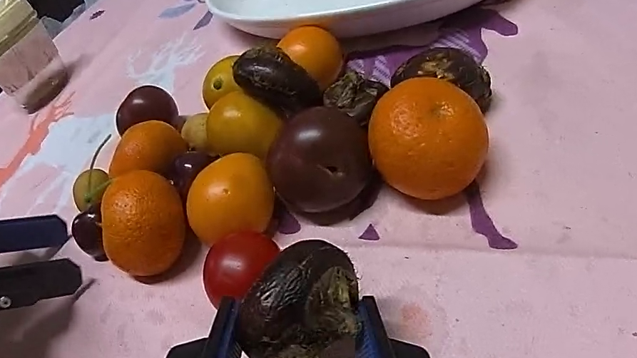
Query: Viewed upside down, would the dark wrinkled fruit at (302, 303) look higher in the photo than the jar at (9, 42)?
a) no
b) yes
Result: b) yes
Query: Would panning the wrist camera slightly left bring the jar nearer the image centre?
a) yes
b) no
Result: a) yes
Query: Which half, bottom or top, does the jar occupy after the frame is given a three-quarter turn clockwise?
a) bottom
b) top
Result: a) bottom
